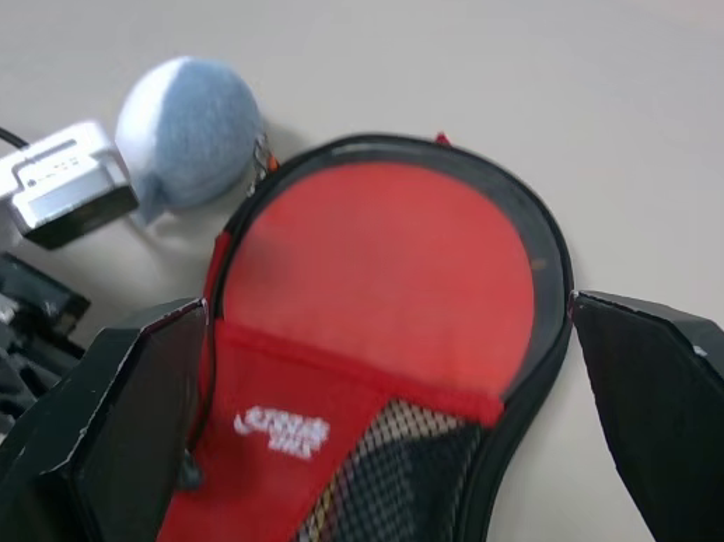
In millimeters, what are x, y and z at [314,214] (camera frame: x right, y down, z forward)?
(-25, -29, 281)

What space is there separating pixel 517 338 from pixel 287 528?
0.124m

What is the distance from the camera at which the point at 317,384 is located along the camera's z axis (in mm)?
225

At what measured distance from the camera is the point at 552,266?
270mm

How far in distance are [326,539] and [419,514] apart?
0.112ft

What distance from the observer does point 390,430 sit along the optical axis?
0.217 meters

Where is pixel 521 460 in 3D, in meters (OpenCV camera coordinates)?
(0.063, 0.075, 0.226)

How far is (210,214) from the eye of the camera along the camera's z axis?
0.951ft

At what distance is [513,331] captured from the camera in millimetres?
249

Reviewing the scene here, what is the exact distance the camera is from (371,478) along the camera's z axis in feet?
0.674

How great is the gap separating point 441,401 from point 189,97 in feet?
0.592

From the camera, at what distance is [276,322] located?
0.792ft

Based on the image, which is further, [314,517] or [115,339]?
[314,517]

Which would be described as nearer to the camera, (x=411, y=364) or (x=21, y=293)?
(x=21, y=293)

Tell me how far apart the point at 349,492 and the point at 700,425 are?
0.497 feet

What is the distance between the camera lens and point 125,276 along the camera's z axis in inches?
10.39

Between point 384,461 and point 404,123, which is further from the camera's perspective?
point 404,123
